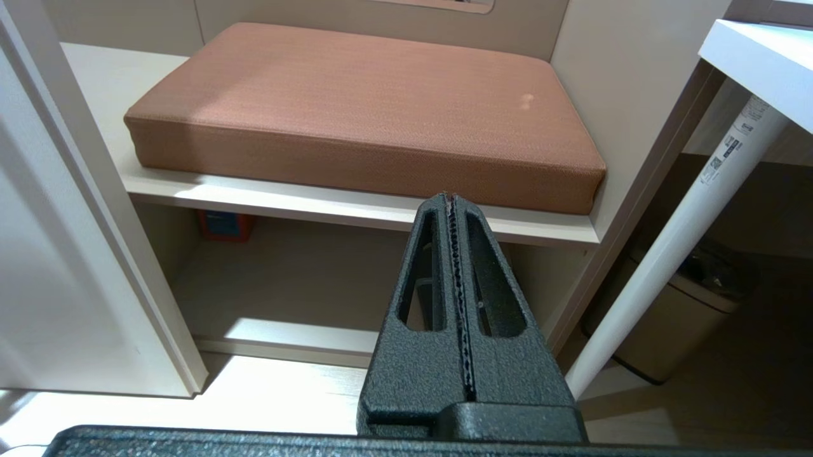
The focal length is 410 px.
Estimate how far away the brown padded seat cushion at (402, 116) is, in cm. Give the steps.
Real size: about 65.9 cm
Endpoints: (150, 89), (589, 137)
Size in the image = sqrt((589 - 150)^2 + (137 - 89)^2) = 442 px
Distance = focal length * real size / size in the image = 410 * 65.9 / 442 = 61.1 cm
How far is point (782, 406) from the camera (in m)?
0.892
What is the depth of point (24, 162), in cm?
43.3
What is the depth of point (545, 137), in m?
0.603
